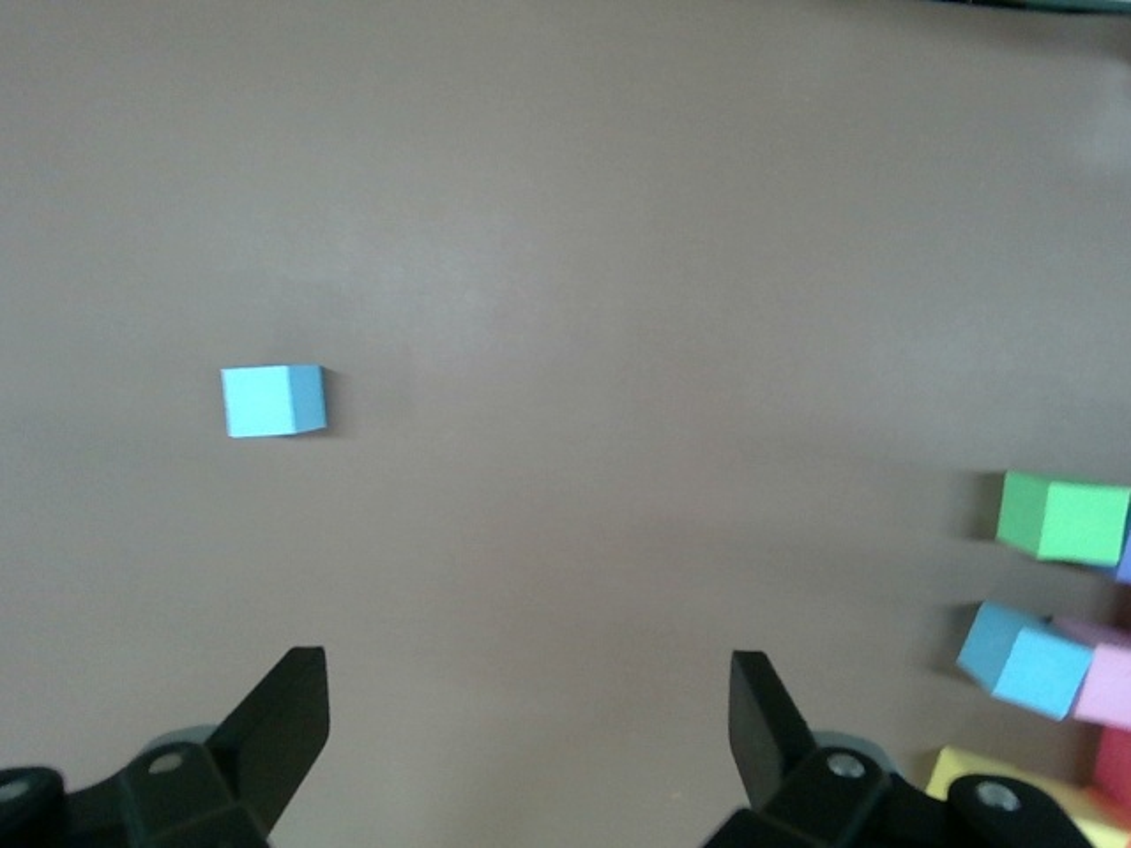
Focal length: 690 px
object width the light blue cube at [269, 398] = 2 inches
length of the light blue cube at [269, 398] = 3 inches
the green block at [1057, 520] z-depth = 21 inches
